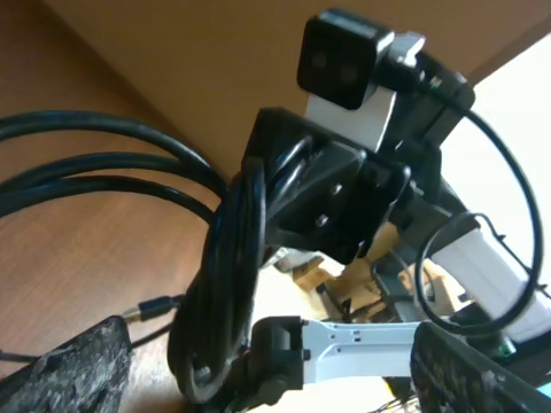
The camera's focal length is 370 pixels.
Q1. Estimate the camera's range to point column 466, row 143.
A. 209.1 cm
B. 438.1 cm
A1. A

Q2. Distance, point column 518, row 395 to point column 263, row 95?
A. 86.9 cm
B. 24.3 cm
C. 56.8 cm
D. 37.1 cm
A2. A

Q3. I want to know how far point column 66, row 383 is from the camera.
A. 1.8 cm
B. 6.5 cm
C. 3.4 cm
A3. B

Q4. Which sits in front relative to the camera, point column 263, row 95 or point column 518, row 114?
A. point column 518, row 114
B. point column 263, row 95
A4. B

Q5. What's the z-distance of point column 196, row 340 from the camera?
A. 12.0 cm
B. 5.6 cm
A5. A

